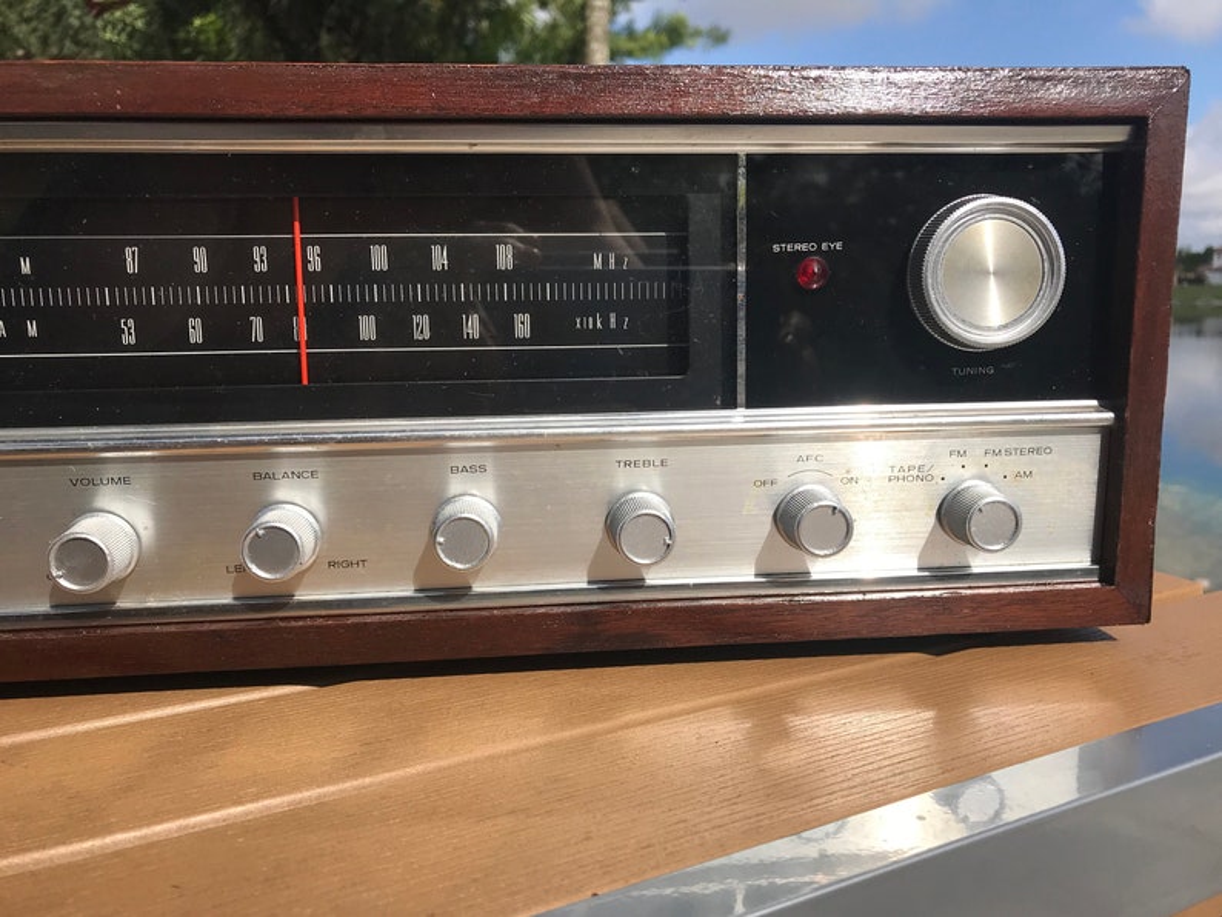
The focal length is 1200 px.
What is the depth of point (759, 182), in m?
0.284
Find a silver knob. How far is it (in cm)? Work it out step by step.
Pixel: (985, 273)
Edge pixels: (924, 323), (1047, 220)
Size in the image = √((1047 - 924)² + (323 - 220)²) = 160 px
Physical size ≈ 3.8 cm
Depth = focal length × physical size / size in the image = 1200 × 3.8 / 160 = 28.5 cm
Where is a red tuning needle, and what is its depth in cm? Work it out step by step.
Pixel: (299, 290)
Edge pixels: (294, 197), (305, 383)
Size in the image = √((305 - 294)² + (383 - 197)²) = 186 px
Physical size ≈ 4.4 cm
Depth = focal length × physical size / size in the image = 1200 × 4.4 / 186 = 28.4 cm
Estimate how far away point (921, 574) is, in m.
0.295
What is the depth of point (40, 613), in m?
0.277
